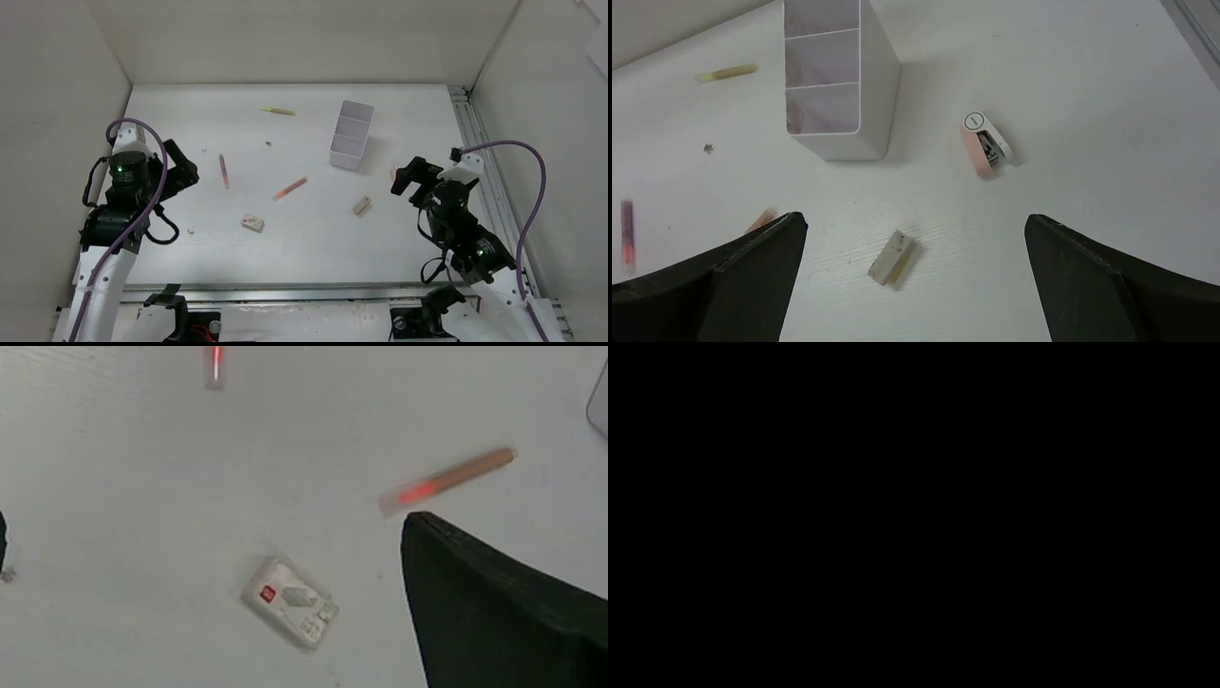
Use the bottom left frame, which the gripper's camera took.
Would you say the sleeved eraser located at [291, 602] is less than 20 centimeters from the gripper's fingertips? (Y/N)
N
